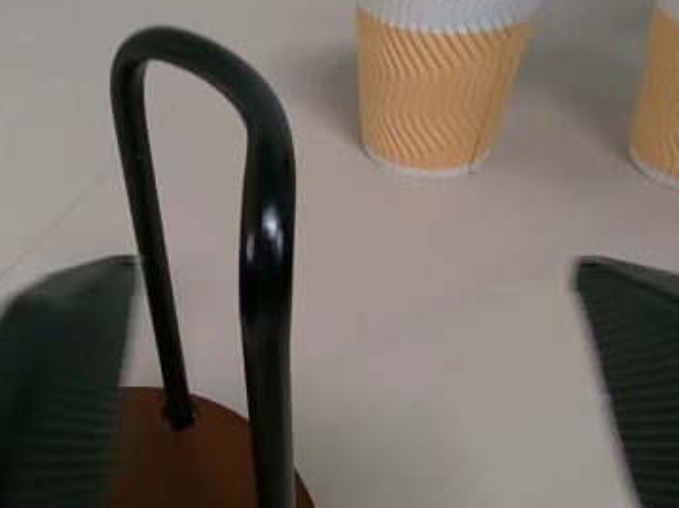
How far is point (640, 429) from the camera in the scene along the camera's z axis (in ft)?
0.30

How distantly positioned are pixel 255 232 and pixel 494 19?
0.20 meters

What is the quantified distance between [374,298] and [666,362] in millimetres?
169

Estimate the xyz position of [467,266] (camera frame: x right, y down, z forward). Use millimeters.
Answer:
(44, 4, 266)

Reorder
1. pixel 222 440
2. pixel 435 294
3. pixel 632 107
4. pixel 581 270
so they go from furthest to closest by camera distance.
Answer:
pixel 632 107 > pixel 435 294 > pixel 222 440 > pixel 581 270

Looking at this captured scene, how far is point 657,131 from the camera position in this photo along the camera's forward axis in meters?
0.30

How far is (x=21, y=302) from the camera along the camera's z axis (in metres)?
0.08

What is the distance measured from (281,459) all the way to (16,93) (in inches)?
11.91

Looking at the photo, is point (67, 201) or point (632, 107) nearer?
point (67, 201)

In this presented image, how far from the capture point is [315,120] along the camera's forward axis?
0.33 meters

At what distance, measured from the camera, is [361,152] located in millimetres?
317

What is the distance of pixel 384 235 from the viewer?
0.28 m

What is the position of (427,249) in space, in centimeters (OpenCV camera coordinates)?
(3.1, -0.2, 27.3)

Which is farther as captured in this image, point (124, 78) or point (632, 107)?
point (632, 107)

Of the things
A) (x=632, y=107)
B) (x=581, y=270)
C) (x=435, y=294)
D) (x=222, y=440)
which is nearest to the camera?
(x=581, y=270)

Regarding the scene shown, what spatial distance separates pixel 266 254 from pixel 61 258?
201 mm

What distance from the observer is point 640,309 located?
0.09m

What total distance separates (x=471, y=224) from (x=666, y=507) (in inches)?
8.02

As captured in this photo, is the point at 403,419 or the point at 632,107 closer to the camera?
the point at 403,419

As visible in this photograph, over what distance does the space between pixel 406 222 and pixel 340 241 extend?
0.090ft

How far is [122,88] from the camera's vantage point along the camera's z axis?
12.0cm

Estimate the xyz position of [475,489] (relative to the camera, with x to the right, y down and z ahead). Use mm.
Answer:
(34, 60, 195)

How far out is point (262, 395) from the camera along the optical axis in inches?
3.73
